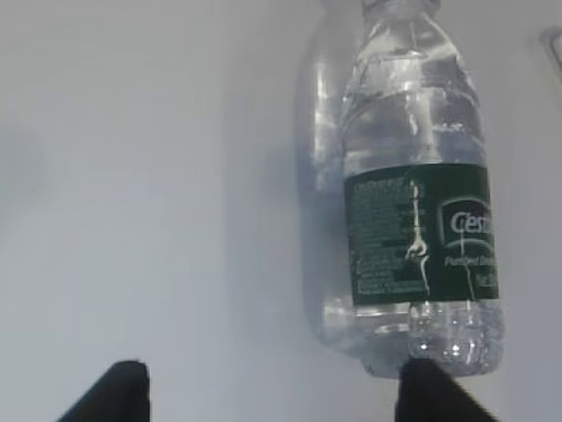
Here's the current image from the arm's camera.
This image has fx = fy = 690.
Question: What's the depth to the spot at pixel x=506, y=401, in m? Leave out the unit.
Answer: 0.320

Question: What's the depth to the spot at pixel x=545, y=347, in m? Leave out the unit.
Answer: 0.326

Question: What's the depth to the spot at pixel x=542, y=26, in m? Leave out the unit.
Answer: 0.348

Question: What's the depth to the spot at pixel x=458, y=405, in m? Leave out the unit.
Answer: 0.099

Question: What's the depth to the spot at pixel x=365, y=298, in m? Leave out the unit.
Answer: 0.277

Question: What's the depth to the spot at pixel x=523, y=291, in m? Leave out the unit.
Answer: 0.328

